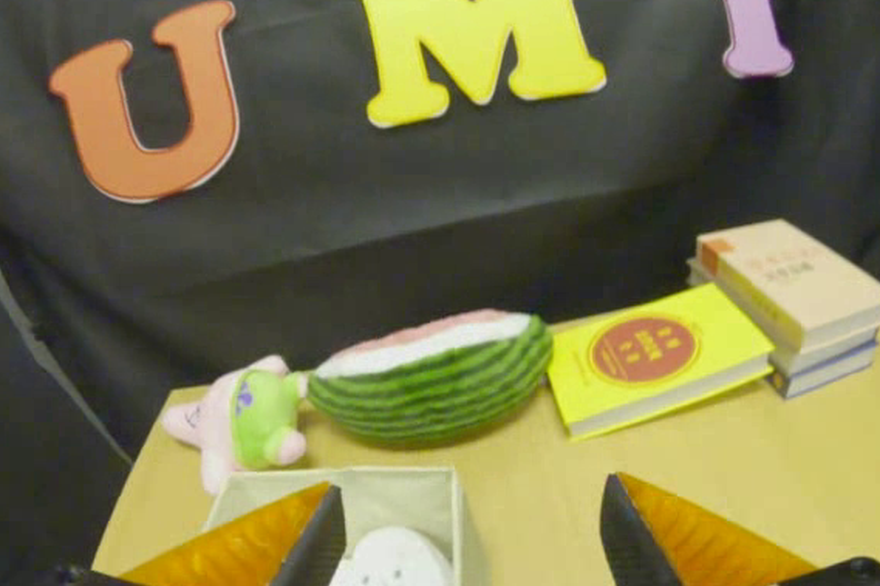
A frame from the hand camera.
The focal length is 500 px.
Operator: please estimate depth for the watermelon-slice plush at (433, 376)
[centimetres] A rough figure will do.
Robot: About 51 centimetres
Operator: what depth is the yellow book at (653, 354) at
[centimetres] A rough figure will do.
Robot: About 57 centimetres
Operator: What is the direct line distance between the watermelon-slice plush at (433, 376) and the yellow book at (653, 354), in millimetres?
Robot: About 269 millimetres
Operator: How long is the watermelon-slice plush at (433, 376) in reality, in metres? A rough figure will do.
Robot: About 0.27 metres
